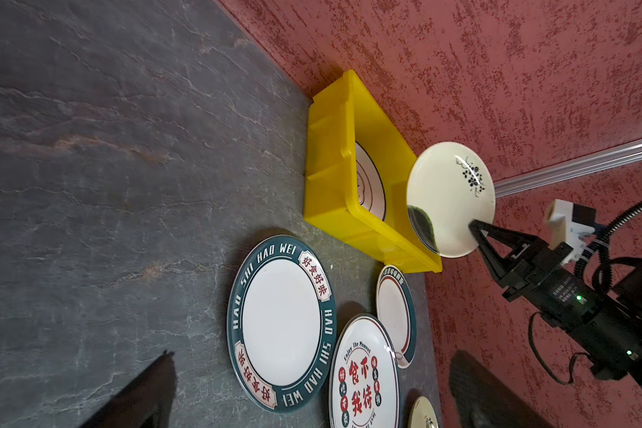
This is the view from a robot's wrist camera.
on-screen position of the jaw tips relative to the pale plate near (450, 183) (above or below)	below
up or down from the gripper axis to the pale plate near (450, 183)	down
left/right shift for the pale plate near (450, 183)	right: 20 cm
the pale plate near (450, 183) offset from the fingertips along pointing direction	32 cm
